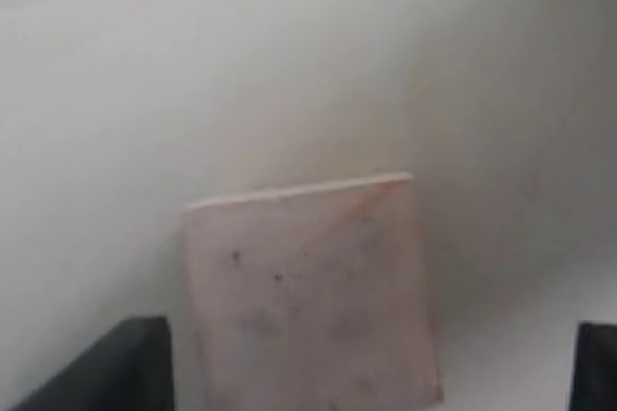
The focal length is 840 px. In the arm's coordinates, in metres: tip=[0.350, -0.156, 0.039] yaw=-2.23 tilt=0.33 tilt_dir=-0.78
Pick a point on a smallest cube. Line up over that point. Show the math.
Smallest cube: pixel (308, 274)
Spot straight below the gripper: (376, 342)
Gap right in the image ≈ -0.011 m
Gap up in the image ≈ 0.011 m
Image right, in the arm's axes = (cos(yaw), sin(yaw)) = (cos(-2.23), sin(-2.23)) = (-0.612, -0.790)
Image up, in the arm's axes = (-sin(yaw), cos(yaw)) = (0.790, -0.612)
Move = gap right × image right + gap up × image up = -0.011 × (-0.612, -0.790) + 0.011 × (0.790, -0.612) = (0.015, 0.002) m
Goal = tip + move = (0.350, -0.156) + (0.015, 0.002) = (0.365, -0.154) m
Distance to move = √(0.015² + 0.002²) = 0.015 m
Lined up before moving (within 0.02 m)? 0.015 < 0.02, so yes
